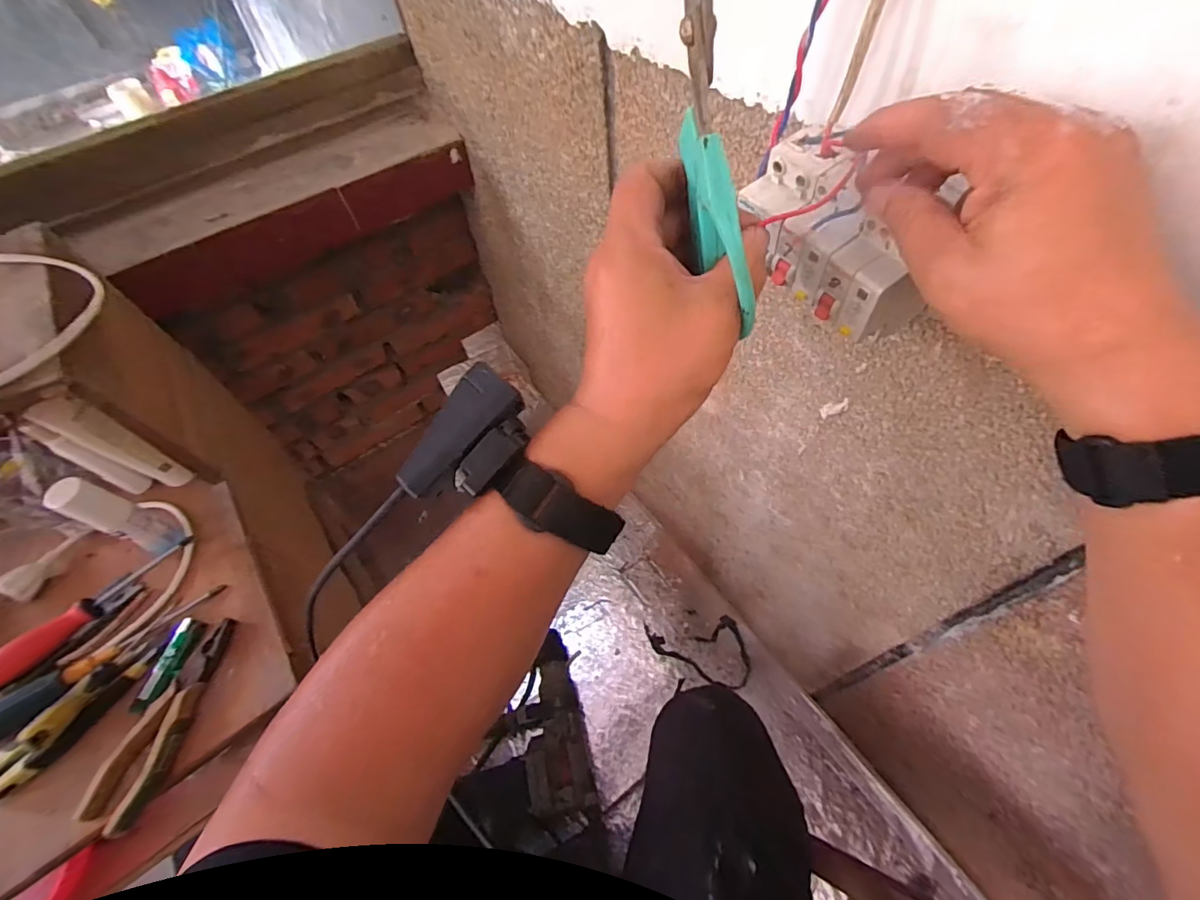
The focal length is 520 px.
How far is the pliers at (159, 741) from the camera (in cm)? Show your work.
Edges: (234, 620), (85, 822)
True span parallel to the image plane ~ 22.9 cm
Apparent span = sqrt((234 - 85)**2 + (822 - 620)**2) = 251 px
Depth = focal length * true span / apparent span = 520 * 22.9 / 251 = 47.4 cm
